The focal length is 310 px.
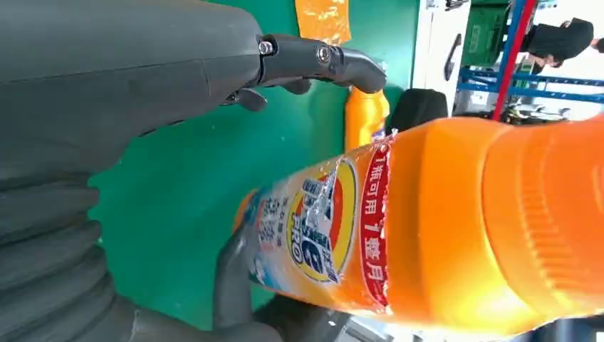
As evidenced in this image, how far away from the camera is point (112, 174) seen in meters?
0.253

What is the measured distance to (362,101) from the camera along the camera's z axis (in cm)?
49.0

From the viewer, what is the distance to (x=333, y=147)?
0.531 metres

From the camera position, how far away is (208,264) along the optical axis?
1.183 feet
